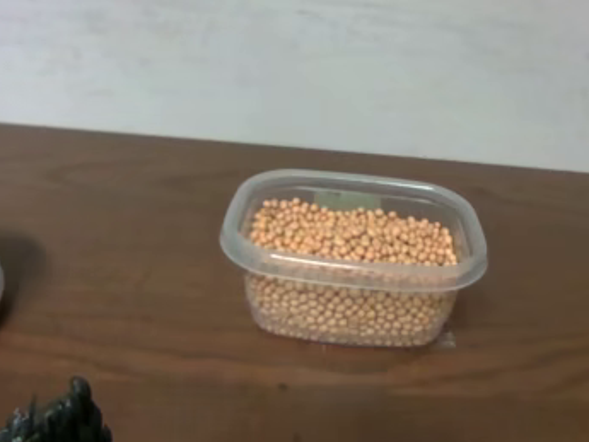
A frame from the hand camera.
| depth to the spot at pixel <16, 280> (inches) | 15.8 |
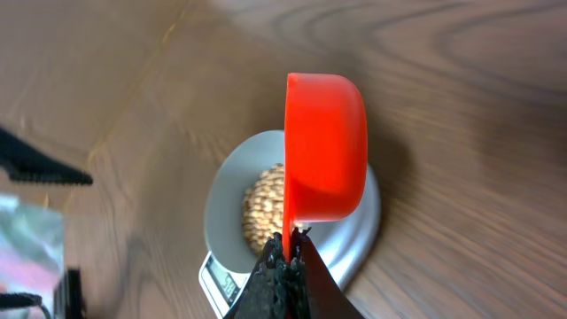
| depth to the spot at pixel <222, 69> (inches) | 21.5 |
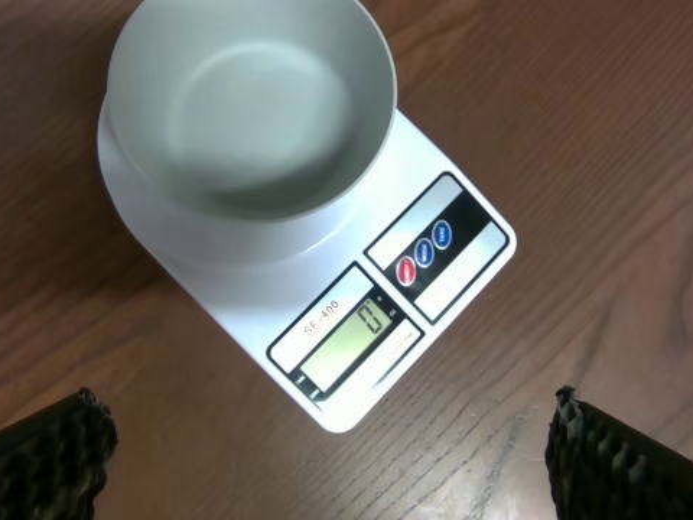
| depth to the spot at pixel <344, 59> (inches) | 9.1 |
